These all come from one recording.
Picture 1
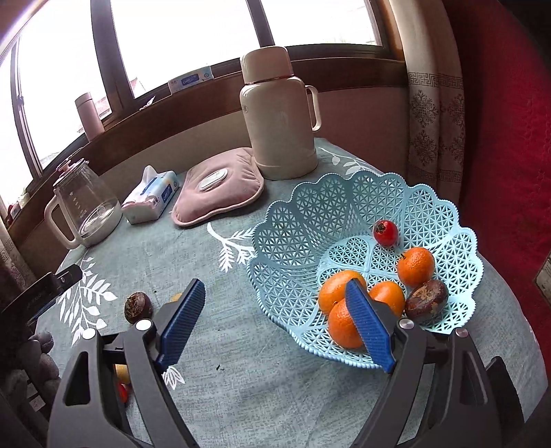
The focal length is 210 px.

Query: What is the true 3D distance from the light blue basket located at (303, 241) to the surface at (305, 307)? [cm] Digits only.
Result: 8.0
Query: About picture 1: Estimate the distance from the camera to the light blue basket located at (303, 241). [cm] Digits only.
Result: 23.3
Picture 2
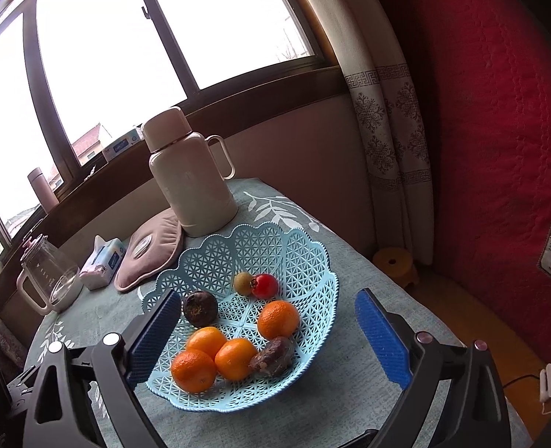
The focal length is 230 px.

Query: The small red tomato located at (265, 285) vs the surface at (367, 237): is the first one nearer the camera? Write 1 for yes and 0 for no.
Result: 1
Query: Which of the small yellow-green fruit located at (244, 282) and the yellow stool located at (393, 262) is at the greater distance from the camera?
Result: yellow stool
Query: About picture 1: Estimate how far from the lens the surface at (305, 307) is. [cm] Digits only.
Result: 17.3
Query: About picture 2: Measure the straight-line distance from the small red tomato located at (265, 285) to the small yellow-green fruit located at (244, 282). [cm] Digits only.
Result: 2.9
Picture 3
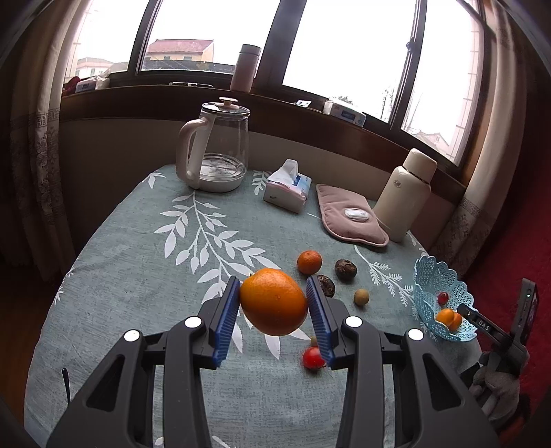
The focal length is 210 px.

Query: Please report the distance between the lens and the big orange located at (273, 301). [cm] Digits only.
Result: 10.5
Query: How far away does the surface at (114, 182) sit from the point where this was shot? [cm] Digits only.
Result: 61.9
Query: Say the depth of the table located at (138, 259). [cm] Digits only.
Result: 25.6
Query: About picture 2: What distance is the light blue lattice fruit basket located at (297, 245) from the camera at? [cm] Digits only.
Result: 24.1
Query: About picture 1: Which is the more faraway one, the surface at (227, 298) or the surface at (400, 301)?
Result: surface at (227, 298)
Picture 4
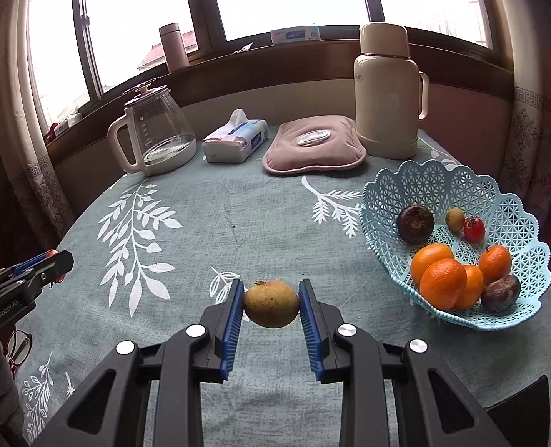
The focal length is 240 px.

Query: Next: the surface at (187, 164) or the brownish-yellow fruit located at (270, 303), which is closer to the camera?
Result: brownish-yellow fruit located at (270, 303)
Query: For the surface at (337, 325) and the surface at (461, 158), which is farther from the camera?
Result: surface at (461, 158)
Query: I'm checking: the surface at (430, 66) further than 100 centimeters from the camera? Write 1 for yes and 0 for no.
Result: 0
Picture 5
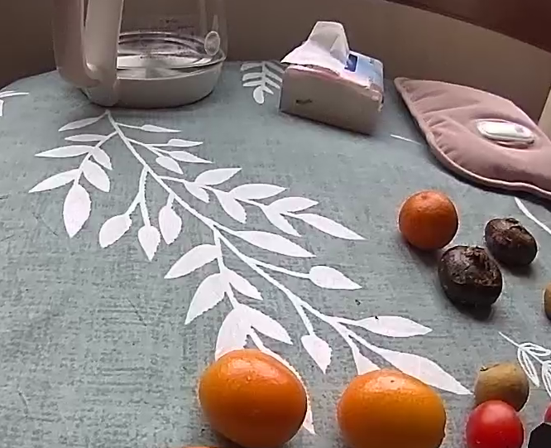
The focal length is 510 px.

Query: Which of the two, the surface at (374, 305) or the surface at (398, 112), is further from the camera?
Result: surface at (398, 112)
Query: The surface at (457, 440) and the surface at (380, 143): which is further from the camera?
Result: surface at (380, 143)
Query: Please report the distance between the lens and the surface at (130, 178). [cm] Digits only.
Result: 32.9
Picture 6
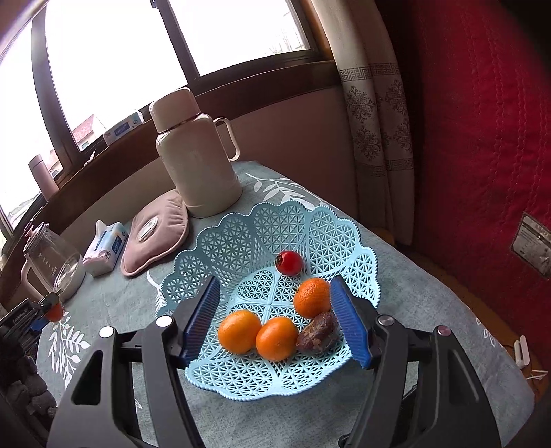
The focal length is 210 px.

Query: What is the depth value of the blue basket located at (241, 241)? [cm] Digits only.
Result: 27.1
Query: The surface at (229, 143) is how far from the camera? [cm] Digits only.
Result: 61.6
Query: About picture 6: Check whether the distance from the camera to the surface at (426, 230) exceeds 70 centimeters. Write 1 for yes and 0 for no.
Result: 1
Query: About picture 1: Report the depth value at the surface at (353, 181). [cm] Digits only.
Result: 24.5
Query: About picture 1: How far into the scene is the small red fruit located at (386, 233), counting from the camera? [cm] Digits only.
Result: 20.4
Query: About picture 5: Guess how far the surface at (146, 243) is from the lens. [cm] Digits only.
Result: 27.7
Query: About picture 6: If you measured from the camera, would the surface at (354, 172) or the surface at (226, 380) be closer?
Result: surface at (226, 380)
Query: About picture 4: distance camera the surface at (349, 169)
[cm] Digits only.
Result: 34.8
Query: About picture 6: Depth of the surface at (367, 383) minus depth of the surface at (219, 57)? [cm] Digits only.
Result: -44.3
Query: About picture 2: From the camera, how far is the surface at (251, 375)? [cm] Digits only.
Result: 17.0
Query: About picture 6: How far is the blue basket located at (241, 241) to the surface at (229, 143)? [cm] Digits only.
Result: 45.4
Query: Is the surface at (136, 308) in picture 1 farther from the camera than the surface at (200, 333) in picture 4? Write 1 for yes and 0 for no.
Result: 1
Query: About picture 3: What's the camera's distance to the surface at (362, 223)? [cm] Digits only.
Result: 45.9
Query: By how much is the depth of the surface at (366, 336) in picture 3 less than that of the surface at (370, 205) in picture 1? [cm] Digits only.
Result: 17.5
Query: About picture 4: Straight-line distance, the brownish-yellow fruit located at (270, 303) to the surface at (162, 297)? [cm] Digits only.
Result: 17.0
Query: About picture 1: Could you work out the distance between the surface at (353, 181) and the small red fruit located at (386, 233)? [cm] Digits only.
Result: 7.7
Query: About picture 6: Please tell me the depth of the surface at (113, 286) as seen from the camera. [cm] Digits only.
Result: 31.1
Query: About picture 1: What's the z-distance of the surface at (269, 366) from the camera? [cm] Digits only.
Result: 15.1
